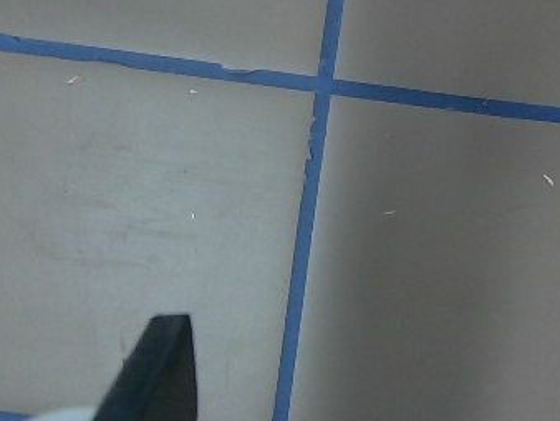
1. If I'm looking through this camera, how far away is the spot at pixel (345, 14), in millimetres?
Approximately 471 mm.
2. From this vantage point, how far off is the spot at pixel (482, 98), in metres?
Estimated at 0.47 m.
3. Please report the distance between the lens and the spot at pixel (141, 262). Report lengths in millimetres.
That's 504 mm.
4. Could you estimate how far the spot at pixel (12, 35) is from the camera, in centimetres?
That's 49 cm.
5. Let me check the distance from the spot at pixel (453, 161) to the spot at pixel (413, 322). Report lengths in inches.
About 4 in, straight-line.
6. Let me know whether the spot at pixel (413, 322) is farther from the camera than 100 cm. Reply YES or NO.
NO
